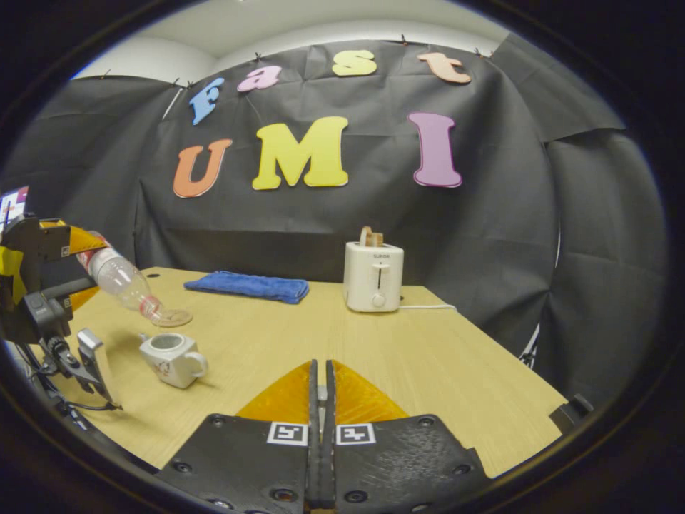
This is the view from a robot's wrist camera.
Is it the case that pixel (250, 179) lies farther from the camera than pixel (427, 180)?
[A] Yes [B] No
[A]
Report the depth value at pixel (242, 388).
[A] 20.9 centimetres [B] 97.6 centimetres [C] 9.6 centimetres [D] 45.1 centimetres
[A]
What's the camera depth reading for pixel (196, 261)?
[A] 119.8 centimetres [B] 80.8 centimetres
[B]
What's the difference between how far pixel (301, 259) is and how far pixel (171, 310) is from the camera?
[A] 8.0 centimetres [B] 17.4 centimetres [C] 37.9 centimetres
[C]
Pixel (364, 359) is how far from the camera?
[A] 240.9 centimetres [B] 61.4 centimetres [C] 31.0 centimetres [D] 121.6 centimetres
[C]
